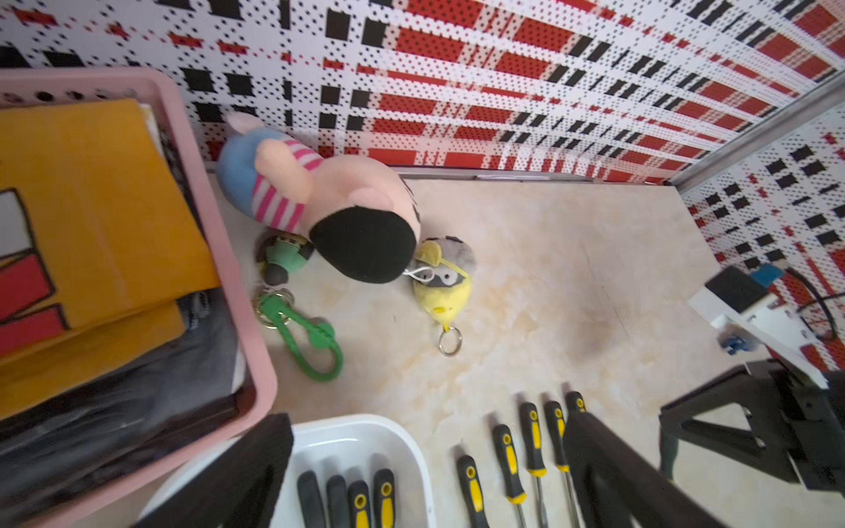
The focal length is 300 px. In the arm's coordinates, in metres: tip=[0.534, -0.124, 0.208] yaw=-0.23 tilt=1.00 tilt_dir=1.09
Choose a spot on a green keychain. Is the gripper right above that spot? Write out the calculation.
Green keychain: at (274, 309)
Spot straight below the gripper: (358, 428)
Offset right in the image: about -0.074 m
Offset up in the image: about 0.086 m
Image right, in the arm's axes = (cos(yaw), sin(yaw)) = (cos(-0.23), sin(-0.23)) = (0.974, -0.228)
Image up, in the arm's axes = (-sin(yaw), cos(yaw)) = (0.228, 0.974)
Move = offset right * image right + offset up * image up = -0.074 * (0.974, -0.228) + 0.086 * (0.228, 0.974) = (-0.052, 0.101) m
New position = tip + move = (0.534, -0.124) + (-0.052, 0.101) = (0.482, -0.023) m
Length of the move = sqrt((-0.052)^2 + 0.101^2) = 0.114 m
Lined up (within 0.02 m)? 0.114 >= 0.02, so no
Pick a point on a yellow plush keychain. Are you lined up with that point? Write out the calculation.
Yellow plush keychain: at (444, 257)
Spot straight below the gripper: (358, 428)
Offset right in the image: about 0.071 m
Offset up in the image: about 0.140 m
Image right, in the arm's axes = (cos(yaw), sin(yaw)) = (cos(-0.23), sin(-0.23)) = (0.974, -0.228)
Image up, in the arm's axes = (-sin(yaw), cos(yaw)) = (0.228, 0.974)
Move = offset right * image right + offset up * image up = 0.071 * (0.974, -0.228) + 0.140 * (0.228, 0.974) = (0.101, 0.120) m
New position = tip + move = (0.534, -0.124) + (0.101, 0.120) = (0.635, -0.004) m
Length of the move = sqrt(0.101^2 + 0.120^2) = 0.157 m
Lined up (within 0.02 m)? 0.157 >= 0.02, so no
